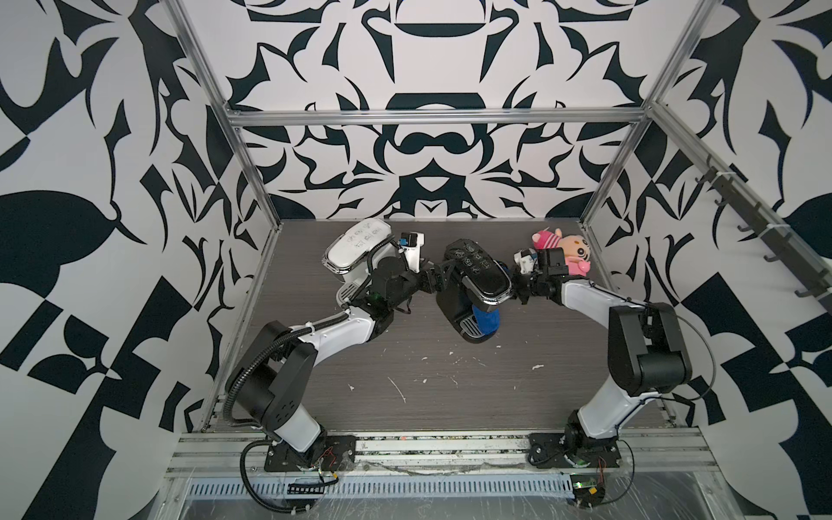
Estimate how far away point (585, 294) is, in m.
0.628
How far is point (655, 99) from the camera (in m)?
0.894
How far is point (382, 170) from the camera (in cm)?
110.2
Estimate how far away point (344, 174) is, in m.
1.108
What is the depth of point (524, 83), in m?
0.882
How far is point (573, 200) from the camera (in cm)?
119.4
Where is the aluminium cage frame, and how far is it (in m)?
(677, 125), 0.824 m
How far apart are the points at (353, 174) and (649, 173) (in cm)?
90.2
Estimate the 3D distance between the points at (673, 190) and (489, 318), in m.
0.589
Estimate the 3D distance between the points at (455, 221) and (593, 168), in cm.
49.6
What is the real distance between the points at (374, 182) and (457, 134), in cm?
32.7
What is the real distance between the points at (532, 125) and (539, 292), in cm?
51.4
